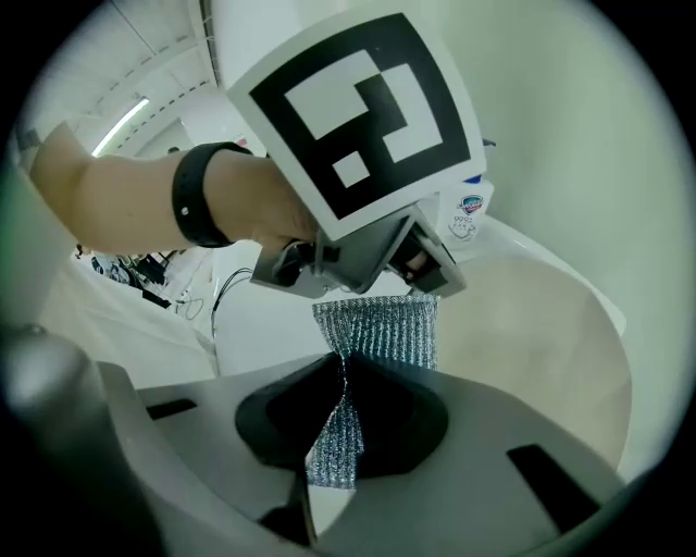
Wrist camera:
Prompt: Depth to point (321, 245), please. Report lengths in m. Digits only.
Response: 0.093

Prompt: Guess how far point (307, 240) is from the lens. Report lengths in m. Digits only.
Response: 0.110

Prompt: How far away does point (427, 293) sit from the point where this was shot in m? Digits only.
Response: 0.136

